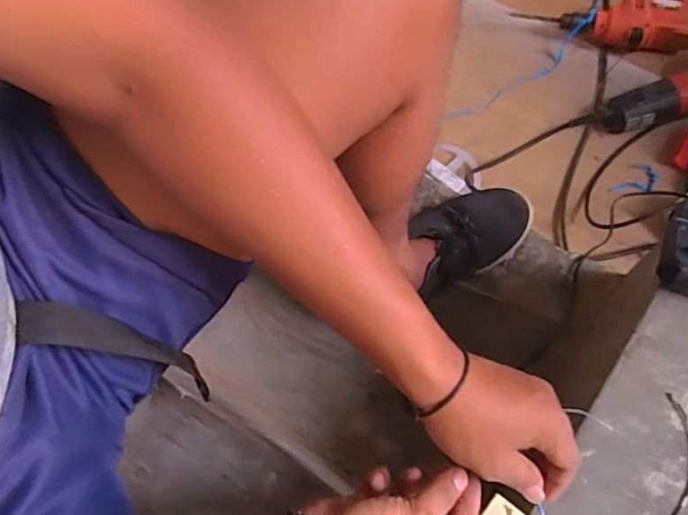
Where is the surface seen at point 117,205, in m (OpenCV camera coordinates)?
(-0.128, -0.029, 0.353)

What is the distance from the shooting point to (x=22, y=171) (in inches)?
13.88

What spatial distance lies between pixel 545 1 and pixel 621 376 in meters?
0.912

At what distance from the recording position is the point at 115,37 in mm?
251

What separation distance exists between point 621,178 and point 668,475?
2.005 feet

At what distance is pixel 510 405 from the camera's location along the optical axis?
344mm

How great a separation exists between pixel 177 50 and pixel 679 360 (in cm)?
43.2

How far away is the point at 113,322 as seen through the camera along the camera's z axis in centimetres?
37.7

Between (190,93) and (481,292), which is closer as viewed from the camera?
(190,93)

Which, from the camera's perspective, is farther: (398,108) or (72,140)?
(398,108)

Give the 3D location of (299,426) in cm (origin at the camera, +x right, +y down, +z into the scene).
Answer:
(-5.1, 19.9, 69.3)

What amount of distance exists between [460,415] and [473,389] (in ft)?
0.056

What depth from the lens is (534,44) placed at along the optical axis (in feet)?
3.422

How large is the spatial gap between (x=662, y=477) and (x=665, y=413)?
0.049 meters

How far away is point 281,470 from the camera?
1.515 ft

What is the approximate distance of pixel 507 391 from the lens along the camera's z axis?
1.139ft

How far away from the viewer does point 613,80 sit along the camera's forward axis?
3.329 ft

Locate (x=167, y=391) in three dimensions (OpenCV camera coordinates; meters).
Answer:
(-0.145, 0.112, 0.501)

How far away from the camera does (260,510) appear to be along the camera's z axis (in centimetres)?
45.1

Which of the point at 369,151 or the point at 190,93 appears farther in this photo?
the point at 369,151

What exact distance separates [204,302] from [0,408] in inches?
5.61

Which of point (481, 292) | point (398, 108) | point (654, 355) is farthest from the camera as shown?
point (481, 292)

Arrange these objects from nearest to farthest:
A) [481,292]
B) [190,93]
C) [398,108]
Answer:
[190,93] < [398,108] < [481,292]
